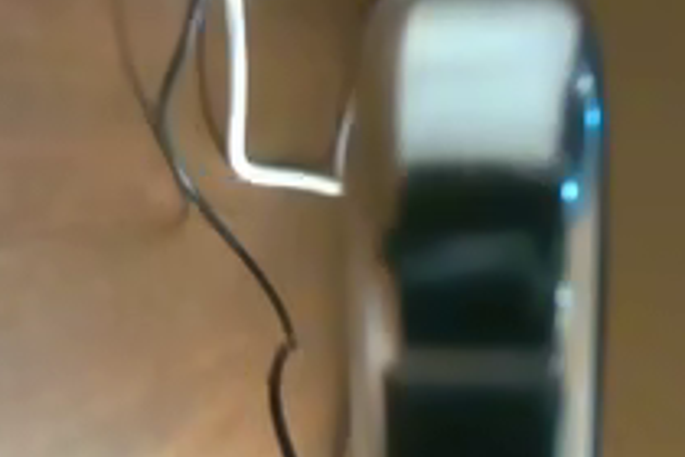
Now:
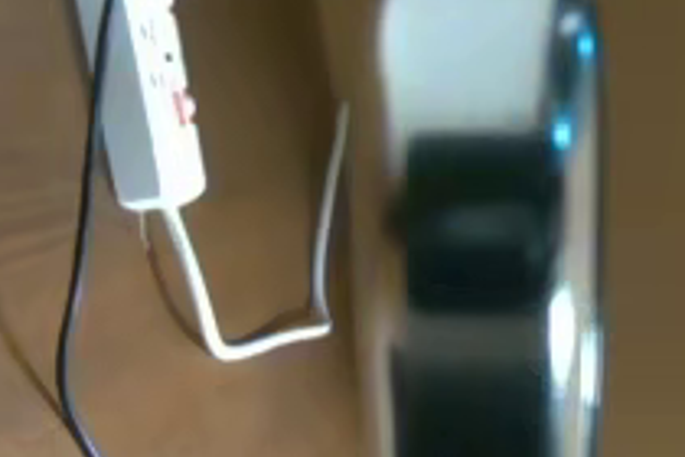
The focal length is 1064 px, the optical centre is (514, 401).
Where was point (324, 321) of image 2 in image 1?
[339, 187]
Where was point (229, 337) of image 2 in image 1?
[251, 156]
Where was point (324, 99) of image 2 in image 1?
out of view
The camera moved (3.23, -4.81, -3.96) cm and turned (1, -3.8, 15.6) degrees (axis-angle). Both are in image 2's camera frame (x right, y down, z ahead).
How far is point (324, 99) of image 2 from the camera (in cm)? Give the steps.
Match in image 1: out of view, so can't triangulate
Depth by eye: about 86.2 cm
